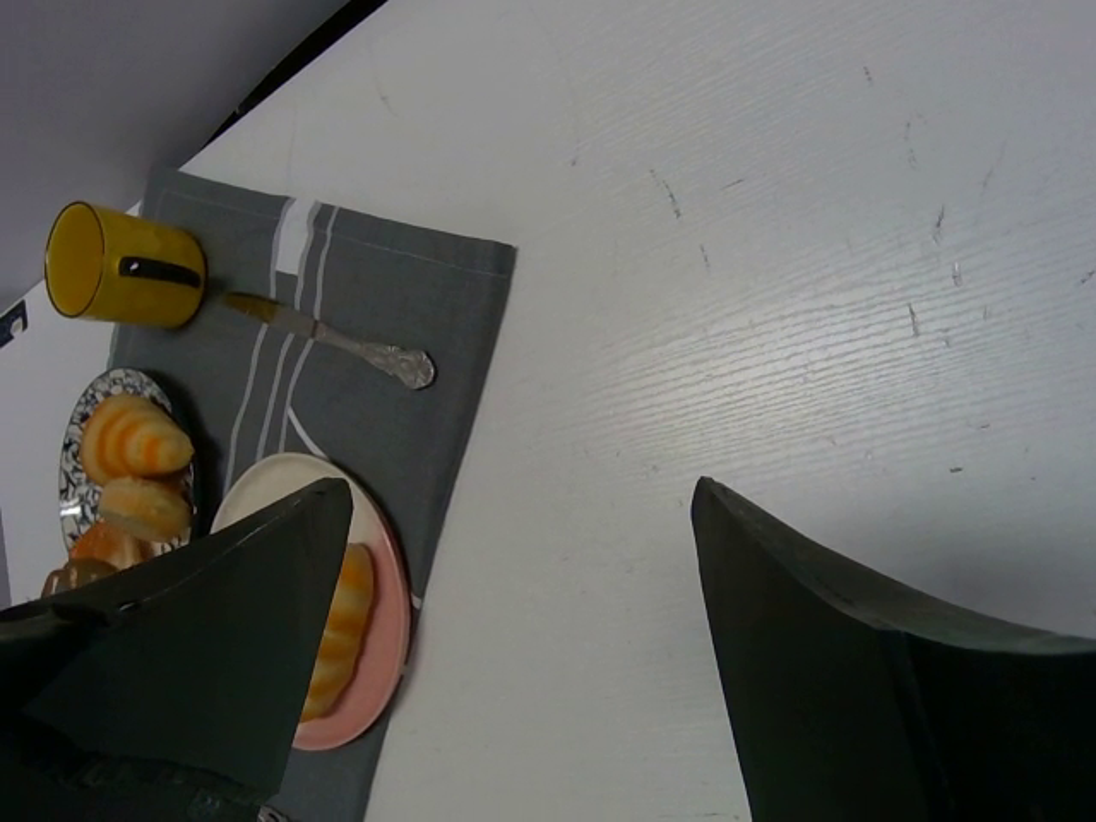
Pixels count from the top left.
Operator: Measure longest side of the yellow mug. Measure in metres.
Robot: 0.119 metres
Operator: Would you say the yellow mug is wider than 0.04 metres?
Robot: Yes
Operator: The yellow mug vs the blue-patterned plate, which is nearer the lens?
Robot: The yellow mug
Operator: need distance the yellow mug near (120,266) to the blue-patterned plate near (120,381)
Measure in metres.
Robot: 0.134 metres
